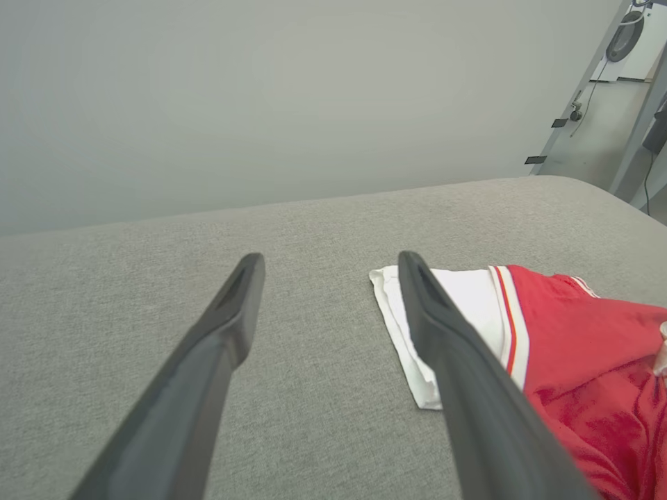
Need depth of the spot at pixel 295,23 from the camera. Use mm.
454mm, roughly.
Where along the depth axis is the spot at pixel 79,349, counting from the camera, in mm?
218mm or so.
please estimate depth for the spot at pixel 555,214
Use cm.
That's 45.9cm.
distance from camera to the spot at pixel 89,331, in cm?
About 22.9cm from the camera.
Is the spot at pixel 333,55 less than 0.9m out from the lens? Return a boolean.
true
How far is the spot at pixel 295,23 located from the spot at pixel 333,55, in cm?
~7.3cm
